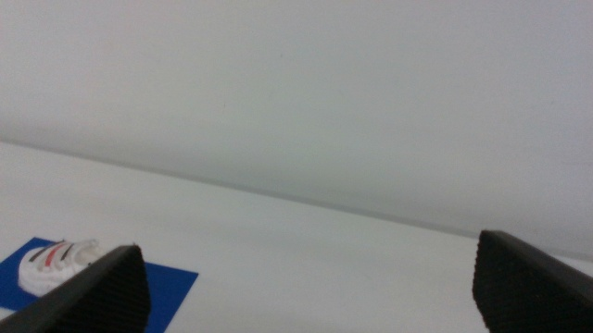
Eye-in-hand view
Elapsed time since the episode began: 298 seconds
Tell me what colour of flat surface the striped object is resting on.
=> a blue one
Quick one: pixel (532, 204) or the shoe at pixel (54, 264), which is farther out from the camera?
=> The more distant is pixel (532, 204).
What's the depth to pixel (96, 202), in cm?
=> Around 57.0 cm.
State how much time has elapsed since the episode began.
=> 298 seconds
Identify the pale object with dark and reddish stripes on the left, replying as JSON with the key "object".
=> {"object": "shoe"}
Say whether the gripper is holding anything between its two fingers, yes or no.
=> No
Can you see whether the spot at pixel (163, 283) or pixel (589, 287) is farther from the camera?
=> The spot at pixel (163, 283) is the farther one.
